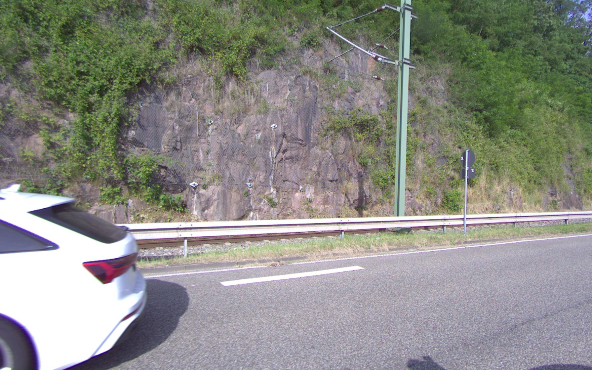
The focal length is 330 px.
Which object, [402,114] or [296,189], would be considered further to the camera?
[296,189]

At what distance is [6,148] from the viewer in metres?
11.3

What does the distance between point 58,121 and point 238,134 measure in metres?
6.72

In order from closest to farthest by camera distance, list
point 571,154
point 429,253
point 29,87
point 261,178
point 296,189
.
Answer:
point 429,253
point 29,87
point 261,178
point 296,189
point 571,154

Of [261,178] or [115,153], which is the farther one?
[261,178]

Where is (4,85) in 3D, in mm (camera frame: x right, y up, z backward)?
(-9889, 3227, -11223)

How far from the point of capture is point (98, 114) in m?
11.8

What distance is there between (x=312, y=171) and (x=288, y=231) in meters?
6.55

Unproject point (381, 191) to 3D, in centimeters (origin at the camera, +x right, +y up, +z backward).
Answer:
(508, -39, -1927)

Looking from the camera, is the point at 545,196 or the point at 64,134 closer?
the point at 64,134

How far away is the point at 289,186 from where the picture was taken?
16.4 metres

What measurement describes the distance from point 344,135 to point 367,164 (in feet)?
7.31

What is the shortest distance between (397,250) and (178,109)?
1060 cm

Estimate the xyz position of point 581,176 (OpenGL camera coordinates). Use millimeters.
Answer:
(31844, 967, -35949)

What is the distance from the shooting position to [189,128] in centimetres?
1415

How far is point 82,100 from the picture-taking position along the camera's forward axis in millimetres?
12053

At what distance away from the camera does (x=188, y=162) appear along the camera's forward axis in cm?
1391

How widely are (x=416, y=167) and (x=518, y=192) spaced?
1331 cm

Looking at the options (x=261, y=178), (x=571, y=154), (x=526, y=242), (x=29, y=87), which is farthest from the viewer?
(x=571, y=154)

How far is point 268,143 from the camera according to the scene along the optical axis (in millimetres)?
15704

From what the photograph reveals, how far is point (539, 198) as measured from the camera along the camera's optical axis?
97.2 ft

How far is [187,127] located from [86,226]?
11607 millimetres

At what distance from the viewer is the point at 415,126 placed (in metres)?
21.9
